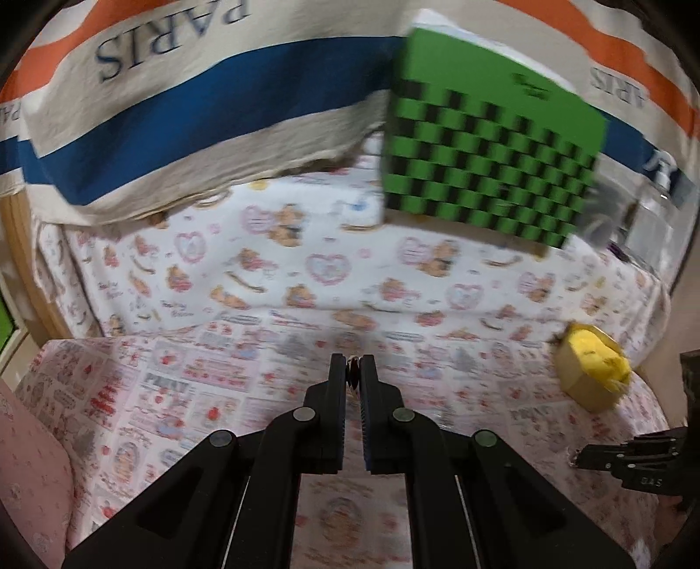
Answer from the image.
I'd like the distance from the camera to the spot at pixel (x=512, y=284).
I'd say 9.1in.

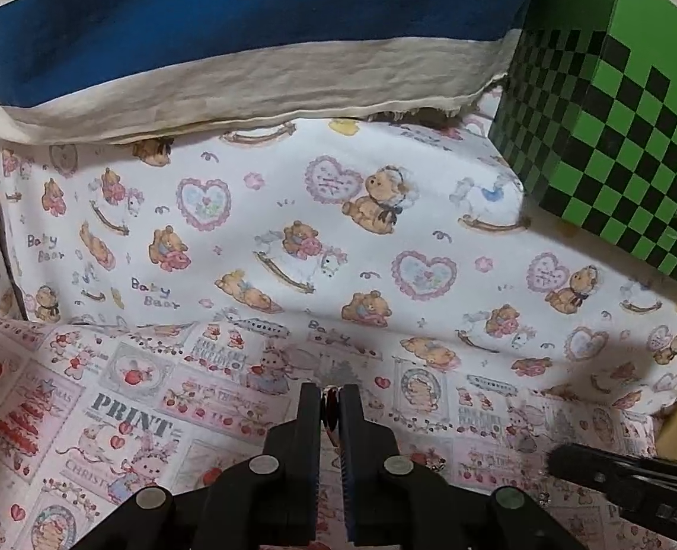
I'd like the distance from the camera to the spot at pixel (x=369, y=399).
I'd say 8.4in.

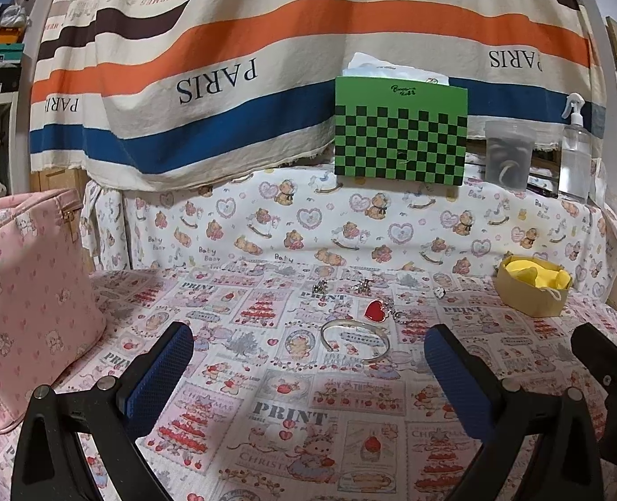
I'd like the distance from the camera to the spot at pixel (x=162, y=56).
I'd say 10.8in.

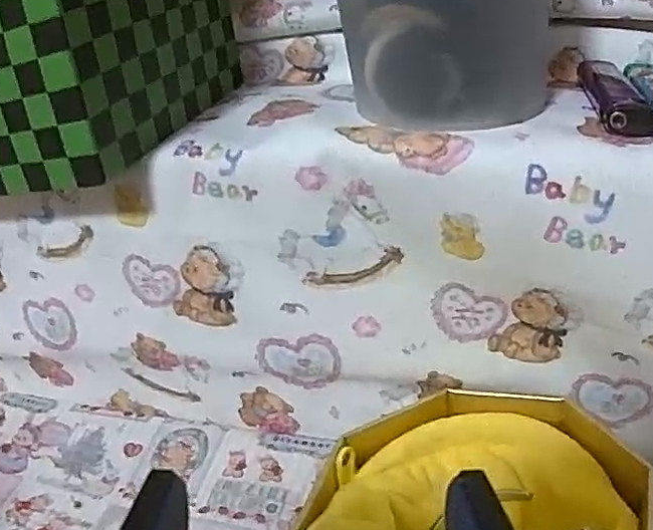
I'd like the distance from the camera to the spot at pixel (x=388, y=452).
I'd say 9.0in.

